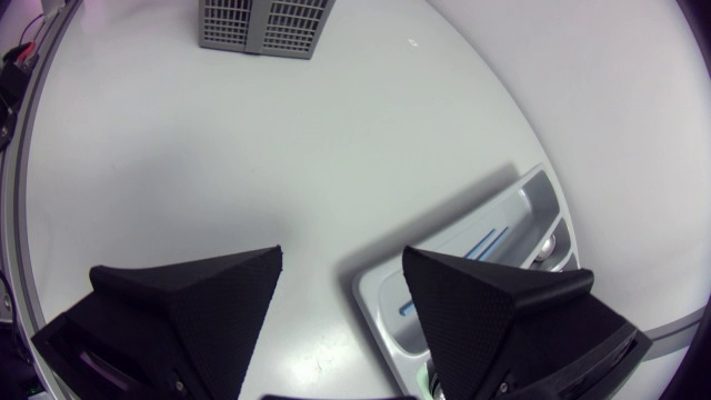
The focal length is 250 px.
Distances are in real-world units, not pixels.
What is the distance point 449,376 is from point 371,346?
14.0 cm

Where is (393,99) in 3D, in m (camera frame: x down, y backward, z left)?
(-0.112, -0.306, -0.062)

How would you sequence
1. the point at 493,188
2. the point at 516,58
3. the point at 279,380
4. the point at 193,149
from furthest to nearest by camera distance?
the point at 516,58 → the point at 493,188 → the point at 193,149 → the point at 279,380

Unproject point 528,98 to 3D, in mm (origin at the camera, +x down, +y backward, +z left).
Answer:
(-219, -474, -450)

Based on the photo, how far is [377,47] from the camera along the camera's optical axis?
34.5cm

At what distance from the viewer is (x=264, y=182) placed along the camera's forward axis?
205mm

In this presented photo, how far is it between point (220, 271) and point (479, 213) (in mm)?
227

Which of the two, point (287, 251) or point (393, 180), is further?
point (393, 180)

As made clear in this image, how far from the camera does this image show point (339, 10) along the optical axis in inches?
14.14

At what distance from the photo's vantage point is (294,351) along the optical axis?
16.1 centimetres

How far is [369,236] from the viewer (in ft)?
0.726

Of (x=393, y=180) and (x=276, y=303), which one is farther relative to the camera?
(x=393, y=180)

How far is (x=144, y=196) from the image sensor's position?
0.526ft

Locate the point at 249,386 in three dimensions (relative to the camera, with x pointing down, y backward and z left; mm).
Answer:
(151, -137, 73)

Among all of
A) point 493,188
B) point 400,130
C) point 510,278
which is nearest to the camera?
point 510,278

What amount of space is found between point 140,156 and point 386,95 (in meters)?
0.284

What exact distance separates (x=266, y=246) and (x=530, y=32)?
67.8 centimetres

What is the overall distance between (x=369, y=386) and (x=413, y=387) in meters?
0.039

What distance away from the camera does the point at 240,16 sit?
0.658 ft

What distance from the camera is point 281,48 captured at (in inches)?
10.01

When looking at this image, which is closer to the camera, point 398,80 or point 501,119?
point 398,80

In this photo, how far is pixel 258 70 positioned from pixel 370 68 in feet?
0.495

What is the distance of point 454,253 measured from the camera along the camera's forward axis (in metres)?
0.247
